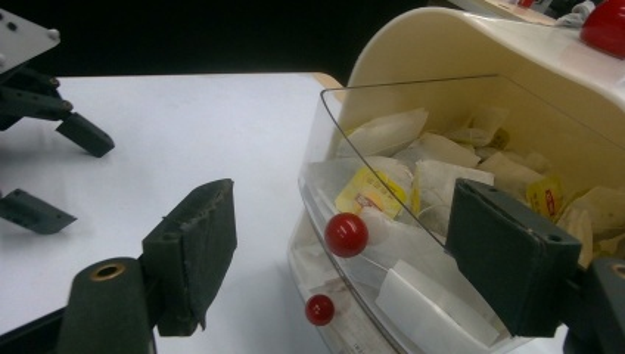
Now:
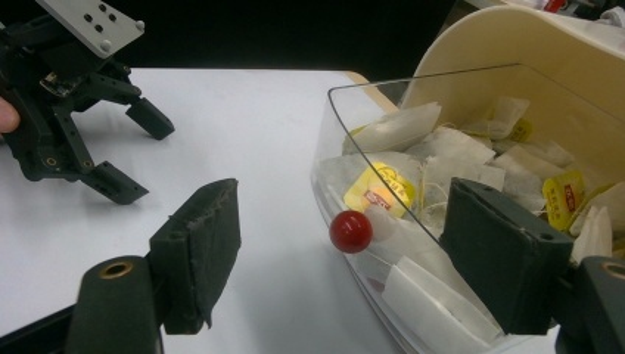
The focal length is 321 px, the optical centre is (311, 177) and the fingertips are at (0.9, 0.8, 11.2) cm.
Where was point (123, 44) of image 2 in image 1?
[29, 57]
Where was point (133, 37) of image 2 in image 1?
[44, 48]
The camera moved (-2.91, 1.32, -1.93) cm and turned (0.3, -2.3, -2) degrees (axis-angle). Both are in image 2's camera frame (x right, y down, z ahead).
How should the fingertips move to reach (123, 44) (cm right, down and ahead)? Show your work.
In image 1: (29, 57)
Lens distortion: small
Without the rotation = (29, 57) rotated by (-0.3, 2.3, 2) degrees = (56, 54)
Disparity in x = 56 - 123 = -67 px
Pixels from centre = 56 - 311 = -255 px
Depth = (focal length * move right - pixels from centre * move ahead) / disparity = (321 * (-2.91) - (-255) * (-1.93)) / (-67) = (-934.11 - 492.15) / (-67) = -1426.26 / (-67) = 21.3 cm
Right of the camera = (x - centre x) * depth / focal length = (123 - 311) * 21.3 / 321 = -12.5 cm
Down from the camera = (y - centre y) * depth / focal length = (44 - 177) * 21.3 / 321 = -8.8 cm
From the fingertips = (right, down, depth) - fingertips = (-12.5, -8.8, 21.3) - (0.9, 0.8, 11.2) = (-13.4, -9.6, 10.1) cm
Between the fingers? no
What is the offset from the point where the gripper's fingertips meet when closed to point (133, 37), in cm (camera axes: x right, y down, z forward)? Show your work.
In image 1: (44, 48)
Lens distortion: small
Without the rotation = (44, 48) rotated by (-0.3, 2.3, 2) degrees = (70, 45)
Disparity in x = 70 - 133 = -63 px
Pixels from centre = 70 - 311 = -241 px
Depth = (focal length * move right - pixels from centre * move ahead) / disparity = (321 * (-2.91) - (-241) * (-1.93)) / (-63) = (-934.11 - 465.13) / (-63) = -1399.24 / (-63) = 22.2 cm
Right of the camera = (x - centre x) * depth / focal length = (133 - 311) * 22.2 / 321 = -12.3 cm
Down from the camera = (y - centre y) * depth / focal length = (37 - 177) * 22.2 / 321 = -9.7 cm
From the fingertips = (right, down, depth) - fingertips = (-12.3, -9.7, 22.2) - (0.9, 0.8, 11.2) = (-13.2, -10.5, 11.0) cm
Between the fingers? no
